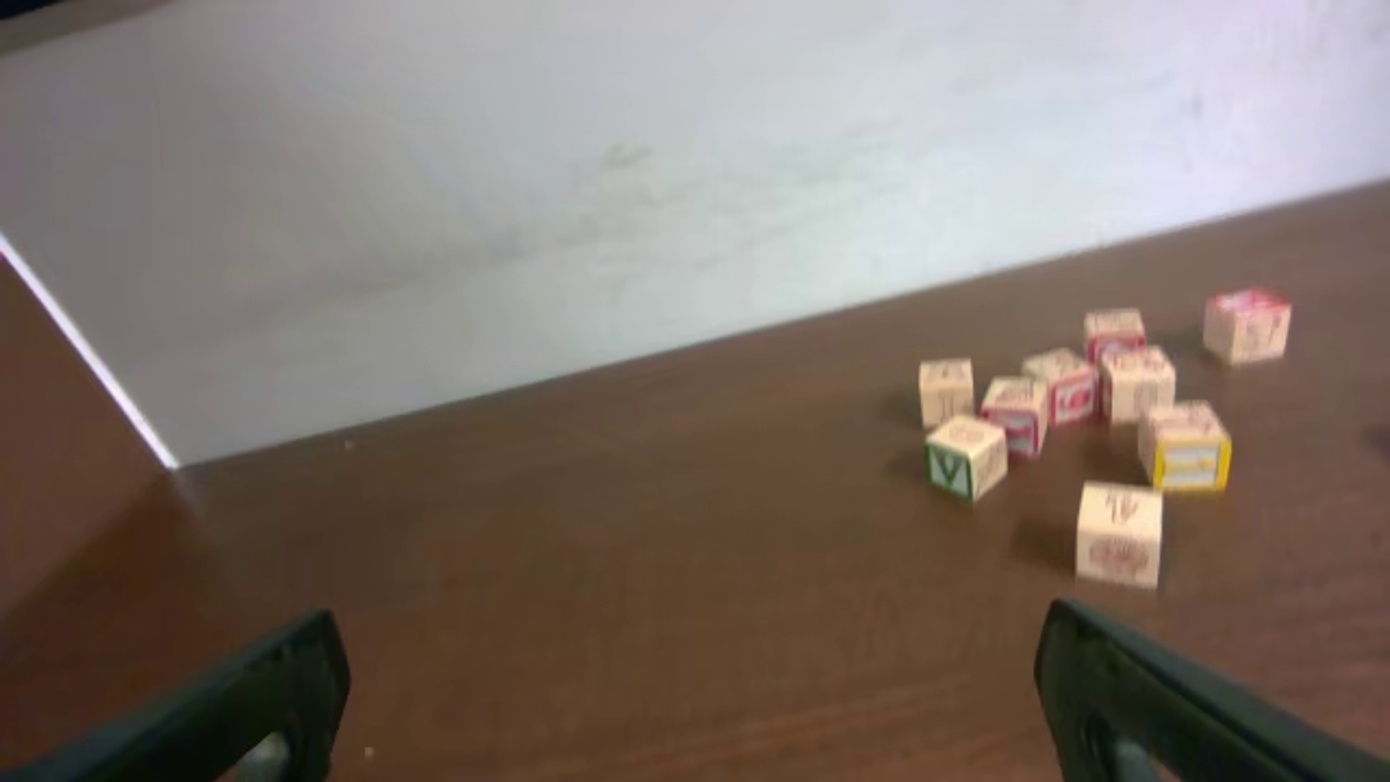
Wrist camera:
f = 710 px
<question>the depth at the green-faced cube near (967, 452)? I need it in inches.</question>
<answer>About 14.1 in.</answer>
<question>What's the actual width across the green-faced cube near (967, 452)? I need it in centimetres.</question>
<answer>About 4.5 cm.</answer>
